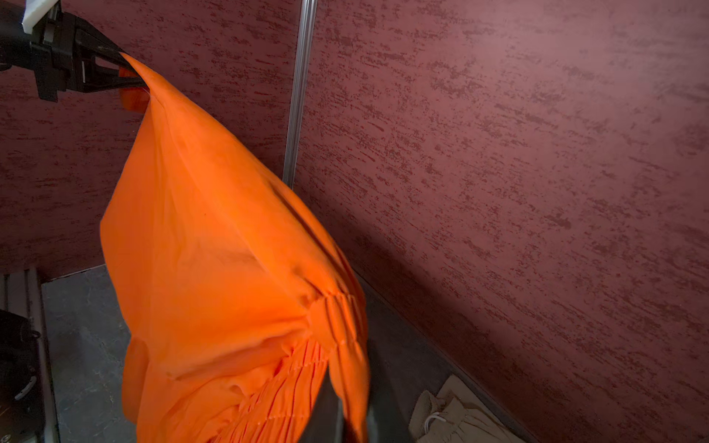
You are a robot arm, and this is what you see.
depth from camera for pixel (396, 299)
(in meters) 0.82 m
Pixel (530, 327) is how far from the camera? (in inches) 22 in
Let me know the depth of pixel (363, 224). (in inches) 33 in
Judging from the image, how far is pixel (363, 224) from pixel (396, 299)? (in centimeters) 26 cm
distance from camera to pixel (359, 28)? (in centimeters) 69 cm
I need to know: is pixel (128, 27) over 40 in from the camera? No
